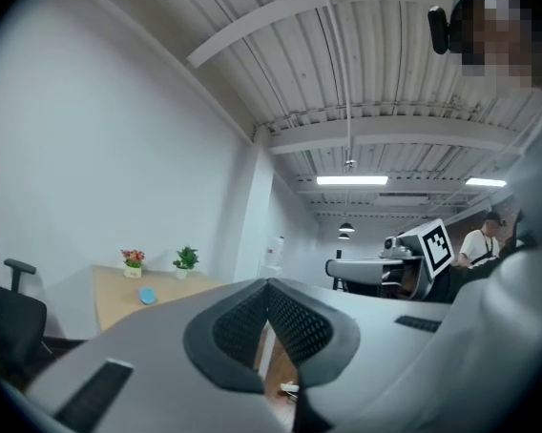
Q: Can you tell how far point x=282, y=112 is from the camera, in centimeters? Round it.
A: Somewhere near 214 centimeters.
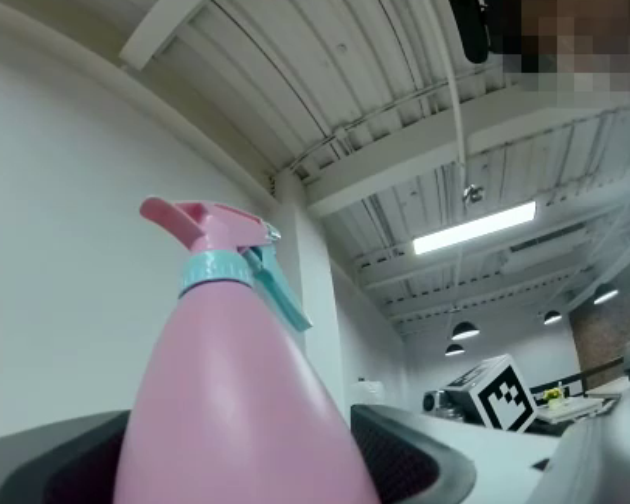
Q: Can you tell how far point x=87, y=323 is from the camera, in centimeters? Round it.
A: Somewhere near 58 centimeters.
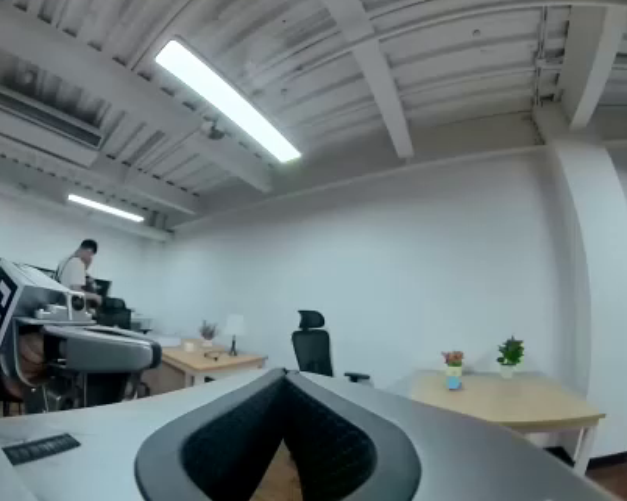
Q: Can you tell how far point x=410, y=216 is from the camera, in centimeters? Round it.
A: Somewhere near 267 centimeters.
